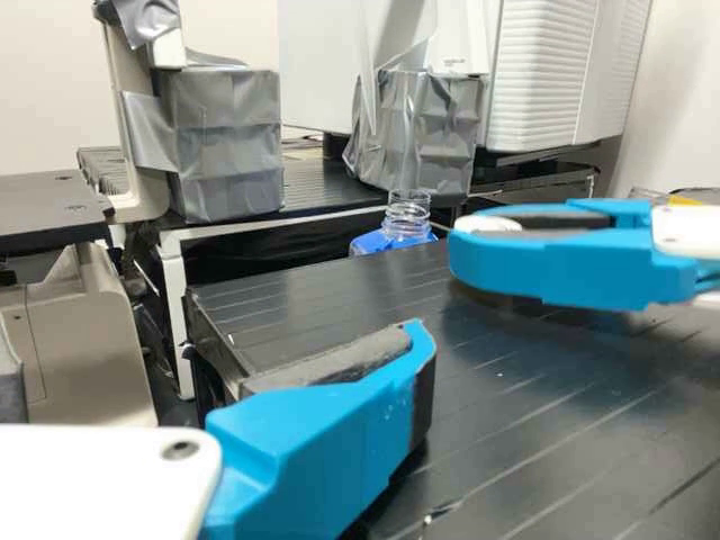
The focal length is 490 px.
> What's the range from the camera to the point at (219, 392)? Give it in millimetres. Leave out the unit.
278
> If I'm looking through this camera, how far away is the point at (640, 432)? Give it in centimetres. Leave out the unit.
16.7
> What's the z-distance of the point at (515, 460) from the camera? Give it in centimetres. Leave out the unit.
15.3
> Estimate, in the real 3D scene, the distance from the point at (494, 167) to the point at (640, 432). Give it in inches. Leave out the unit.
16.8
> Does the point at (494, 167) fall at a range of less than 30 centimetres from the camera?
No.
